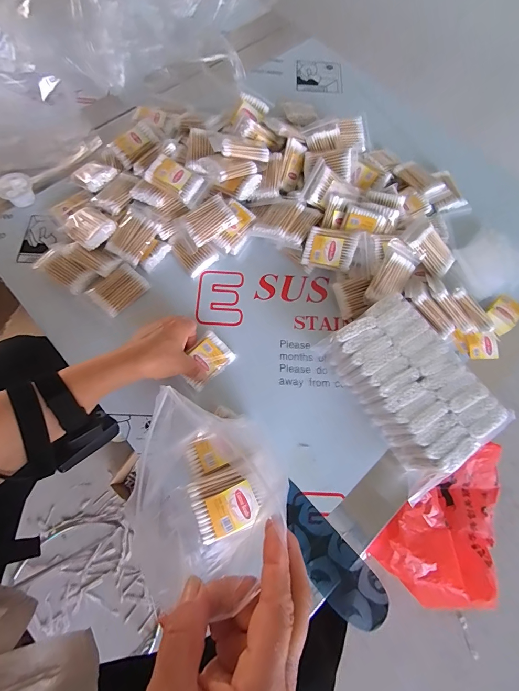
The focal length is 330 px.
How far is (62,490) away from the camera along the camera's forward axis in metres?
0.818

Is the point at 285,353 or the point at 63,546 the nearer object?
the point at 285,353

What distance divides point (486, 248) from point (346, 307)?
24.9 centimetres

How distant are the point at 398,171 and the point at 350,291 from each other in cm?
24.2

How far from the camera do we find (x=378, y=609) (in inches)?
15.13

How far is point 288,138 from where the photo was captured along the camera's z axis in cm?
51.8

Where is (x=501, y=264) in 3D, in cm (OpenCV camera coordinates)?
(38.0, -12.8, 51.9)

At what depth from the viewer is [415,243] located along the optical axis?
1.583 feet

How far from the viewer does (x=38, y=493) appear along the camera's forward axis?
31.99 inches

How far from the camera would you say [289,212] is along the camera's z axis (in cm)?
51.1

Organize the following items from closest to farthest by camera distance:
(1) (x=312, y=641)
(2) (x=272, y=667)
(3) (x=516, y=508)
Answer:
1. (2) (x=272, y=667)
2. (1) (x=312, y=641)
3. (3) (x=516, y=508)

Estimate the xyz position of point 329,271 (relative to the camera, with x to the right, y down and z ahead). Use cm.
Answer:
(11.0, -11.6, 52.3)

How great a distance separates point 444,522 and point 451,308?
509mm

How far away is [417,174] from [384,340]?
0.330 meters

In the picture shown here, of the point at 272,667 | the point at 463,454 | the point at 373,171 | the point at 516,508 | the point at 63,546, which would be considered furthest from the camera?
the point at 516,508

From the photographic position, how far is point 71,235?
19.99 inches

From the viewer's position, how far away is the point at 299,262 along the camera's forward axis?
0.523m

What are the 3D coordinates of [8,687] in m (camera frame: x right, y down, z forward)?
(-0.206, 0.281, 0.272)

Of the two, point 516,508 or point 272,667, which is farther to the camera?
point 516,508

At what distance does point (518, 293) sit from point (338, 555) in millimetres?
466

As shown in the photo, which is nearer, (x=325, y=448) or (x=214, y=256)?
(x=325, y=448)

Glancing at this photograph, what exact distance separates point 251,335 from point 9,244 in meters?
0.418

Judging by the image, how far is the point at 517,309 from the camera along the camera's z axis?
1.624 ft
